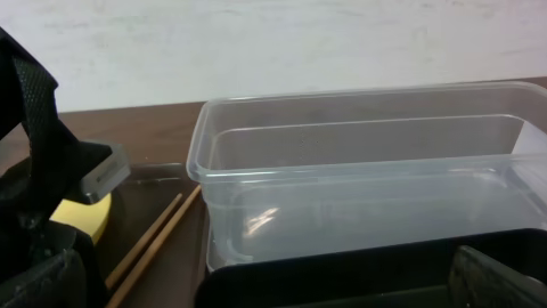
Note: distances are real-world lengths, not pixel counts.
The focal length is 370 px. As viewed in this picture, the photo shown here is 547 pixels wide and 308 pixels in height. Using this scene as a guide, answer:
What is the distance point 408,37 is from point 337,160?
300 mm

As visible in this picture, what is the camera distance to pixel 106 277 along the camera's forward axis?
0.992ft

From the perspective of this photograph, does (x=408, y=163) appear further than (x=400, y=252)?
No

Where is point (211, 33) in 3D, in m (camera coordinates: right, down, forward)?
(-0.095, -0.183, 0.554)

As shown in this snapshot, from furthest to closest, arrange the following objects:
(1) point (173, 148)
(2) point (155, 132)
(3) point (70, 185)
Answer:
(2) point (155, 132)
(1) point (173, 148)
(3) point (70, 185)

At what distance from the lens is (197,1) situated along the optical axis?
529 mm

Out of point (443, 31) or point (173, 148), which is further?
point (443, 31)

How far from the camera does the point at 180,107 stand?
0.592 metres

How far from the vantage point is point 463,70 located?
61.4cm

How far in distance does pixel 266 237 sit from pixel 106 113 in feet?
1.373

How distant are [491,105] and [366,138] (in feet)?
0.404

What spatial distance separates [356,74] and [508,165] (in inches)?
14.61

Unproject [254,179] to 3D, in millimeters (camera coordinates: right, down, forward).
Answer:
(-13, 17, 250)

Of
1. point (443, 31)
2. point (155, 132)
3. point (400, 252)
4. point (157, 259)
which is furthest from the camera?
point (443, 31)

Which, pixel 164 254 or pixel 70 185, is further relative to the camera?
pixel 164 254

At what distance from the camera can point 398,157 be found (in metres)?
0.395

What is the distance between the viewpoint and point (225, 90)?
603 millimetres

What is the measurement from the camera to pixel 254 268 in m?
0.258

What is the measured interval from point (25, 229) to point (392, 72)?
1.823 ft

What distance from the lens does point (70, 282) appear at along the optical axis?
9.1 centimetres

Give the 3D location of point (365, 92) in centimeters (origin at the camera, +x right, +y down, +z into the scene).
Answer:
(8.7, -5.9, 35.7)

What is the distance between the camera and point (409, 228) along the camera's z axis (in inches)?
11.60

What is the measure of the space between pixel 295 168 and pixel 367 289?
10.9 centimetres
